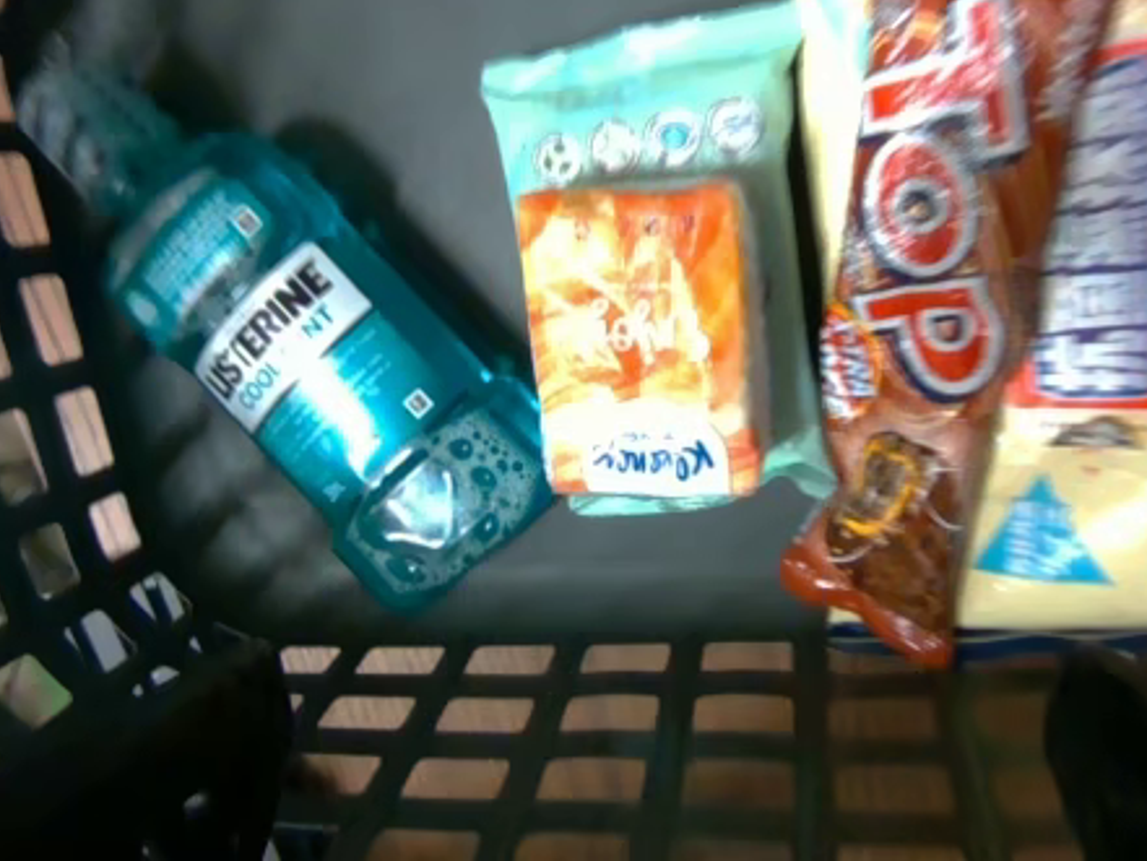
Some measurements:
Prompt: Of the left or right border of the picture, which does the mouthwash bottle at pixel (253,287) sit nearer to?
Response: Left.

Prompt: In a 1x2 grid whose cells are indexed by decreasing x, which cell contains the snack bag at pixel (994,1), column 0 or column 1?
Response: Column 0.

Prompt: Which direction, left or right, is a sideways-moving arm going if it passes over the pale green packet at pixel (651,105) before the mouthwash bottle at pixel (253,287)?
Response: Left.

